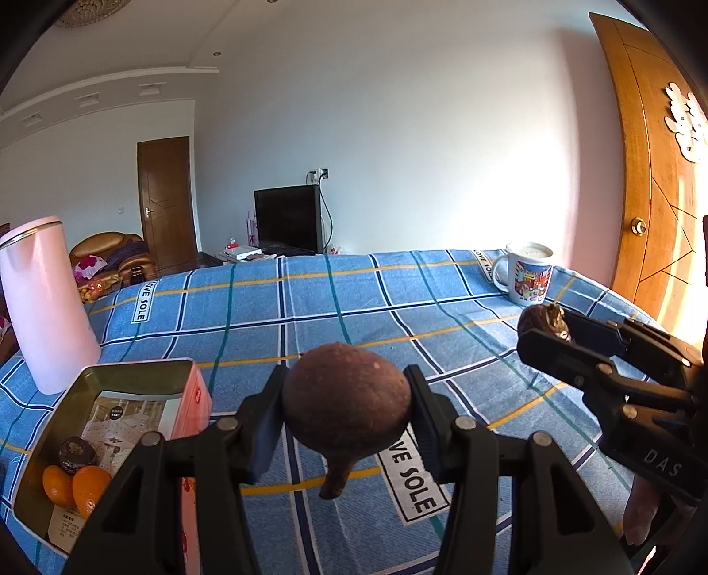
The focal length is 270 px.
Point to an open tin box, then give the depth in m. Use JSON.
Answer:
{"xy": [132, 376], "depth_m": 0.194}

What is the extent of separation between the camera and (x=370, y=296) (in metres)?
0.407

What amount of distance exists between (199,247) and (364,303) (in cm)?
442.9

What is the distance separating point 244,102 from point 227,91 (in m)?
0.596

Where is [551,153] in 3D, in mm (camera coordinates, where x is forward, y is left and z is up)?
(756, -858, 624)

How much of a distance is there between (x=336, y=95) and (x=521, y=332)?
184.0 cm

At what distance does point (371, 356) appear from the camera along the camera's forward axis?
95 millimetres

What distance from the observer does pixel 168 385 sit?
0.687 feet

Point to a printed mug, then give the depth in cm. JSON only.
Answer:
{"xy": [528, 275], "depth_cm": 37.6}

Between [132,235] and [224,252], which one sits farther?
[132,235]

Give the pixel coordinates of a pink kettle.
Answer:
(42, 305)

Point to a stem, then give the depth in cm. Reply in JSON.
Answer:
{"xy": [338, 475], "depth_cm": 8.6}

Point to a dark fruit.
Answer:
(76, 451)

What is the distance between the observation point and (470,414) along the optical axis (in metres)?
0.204

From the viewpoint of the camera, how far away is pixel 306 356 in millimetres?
98

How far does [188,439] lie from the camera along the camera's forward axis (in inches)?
2.72

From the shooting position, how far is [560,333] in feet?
0.350

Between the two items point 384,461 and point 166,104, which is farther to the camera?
point 166,104

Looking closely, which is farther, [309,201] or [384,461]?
[309,201]

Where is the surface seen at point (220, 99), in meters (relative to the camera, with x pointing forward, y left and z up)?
(2.373, 1.554, 2.513)

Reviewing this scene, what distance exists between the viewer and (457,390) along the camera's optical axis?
232 mm

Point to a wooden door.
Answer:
(650, 185)

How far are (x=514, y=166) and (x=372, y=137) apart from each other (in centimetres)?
80.1
